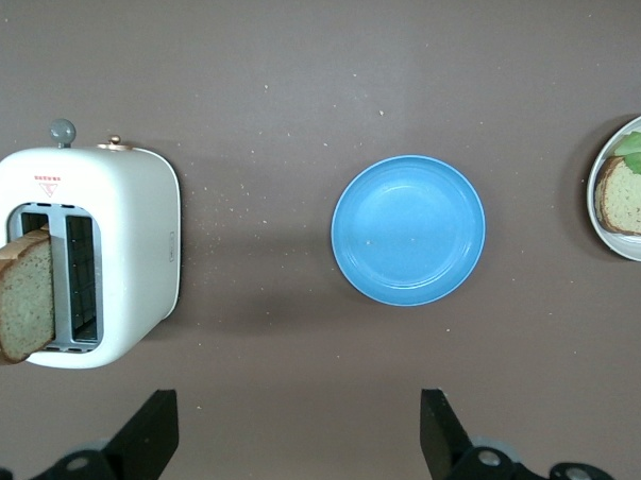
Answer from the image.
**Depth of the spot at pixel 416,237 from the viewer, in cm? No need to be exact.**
55 cm.

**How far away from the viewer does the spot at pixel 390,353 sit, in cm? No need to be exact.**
59 cm.

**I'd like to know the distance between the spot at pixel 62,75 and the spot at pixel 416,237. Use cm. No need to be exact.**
49 cm.

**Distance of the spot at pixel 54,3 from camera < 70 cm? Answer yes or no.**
Yes.

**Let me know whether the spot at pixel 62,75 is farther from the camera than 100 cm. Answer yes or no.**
No.

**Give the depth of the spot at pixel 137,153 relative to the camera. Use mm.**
481 mm.

